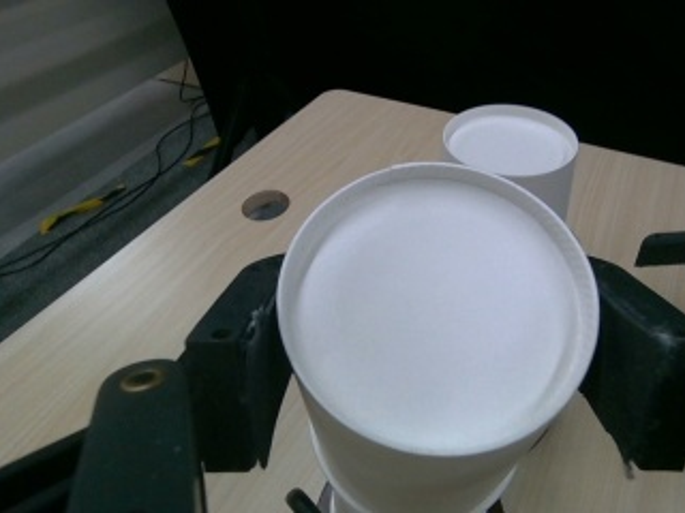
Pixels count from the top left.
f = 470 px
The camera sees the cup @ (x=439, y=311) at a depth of 81 mm.
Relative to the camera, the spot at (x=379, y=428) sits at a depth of 72 mm.
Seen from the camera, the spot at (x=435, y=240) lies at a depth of 87 mm.
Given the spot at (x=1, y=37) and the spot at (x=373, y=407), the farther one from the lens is the spot at (x=1, y=37).
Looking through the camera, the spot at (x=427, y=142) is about 540 mm away.
